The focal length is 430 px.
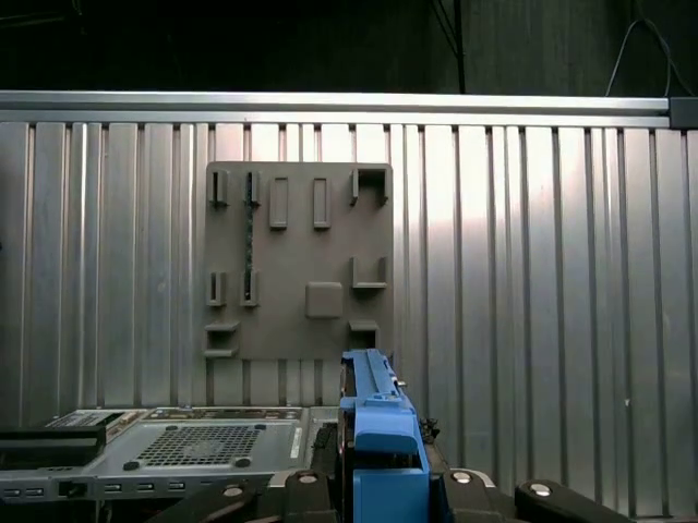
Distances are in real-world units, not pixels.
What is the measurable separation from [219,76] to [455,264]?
1132mm

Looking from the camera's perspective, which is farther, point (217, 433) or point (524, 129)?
point (524, 129)

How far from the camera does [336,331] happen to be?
1.557 ft

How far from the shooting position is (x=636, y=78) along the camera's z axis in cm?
137.2

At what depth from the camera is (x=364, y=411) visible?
5.15 inches

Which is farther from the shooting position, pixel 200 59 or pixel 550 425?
pixel 200 59

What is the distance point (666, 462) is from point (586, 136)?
0.391 metres

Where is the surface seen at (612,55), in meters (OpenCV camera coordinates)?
(0.848, -0.682, 1.374)

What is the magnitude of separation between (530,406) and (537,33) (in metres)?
1.323

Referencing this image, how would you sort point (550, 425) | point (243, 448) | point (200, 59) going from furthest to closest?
point (200, 59) > point (550, 425) > point (243, 448)

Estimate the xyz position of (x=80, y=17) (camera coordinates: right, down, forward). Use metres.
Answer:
(-0.712, -0.658, 1.129)

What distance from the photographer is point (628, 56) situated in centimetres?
137.6

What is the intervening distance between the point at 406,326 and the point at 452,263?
0.291 ft

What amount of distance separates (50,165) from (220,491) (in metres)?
0.507

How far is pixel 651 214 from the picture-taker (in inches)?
19.83

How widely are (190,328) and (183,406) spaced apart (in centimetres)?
8.4

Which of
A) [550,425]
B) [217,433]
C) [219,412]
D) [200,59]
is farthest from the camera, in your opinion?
[200,59]

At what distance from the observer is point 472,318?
489mm

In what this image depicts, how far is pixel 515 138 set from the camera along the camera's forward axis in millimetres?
500

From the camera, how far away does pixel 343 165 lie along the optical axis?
481 mm

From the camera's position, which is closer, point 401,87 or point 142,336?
point 142,336

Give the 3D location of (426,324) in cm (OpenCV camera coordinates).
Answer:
(8.8, 6.5, 48.7)

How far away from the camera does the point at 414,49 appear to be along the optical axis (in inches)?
52.76
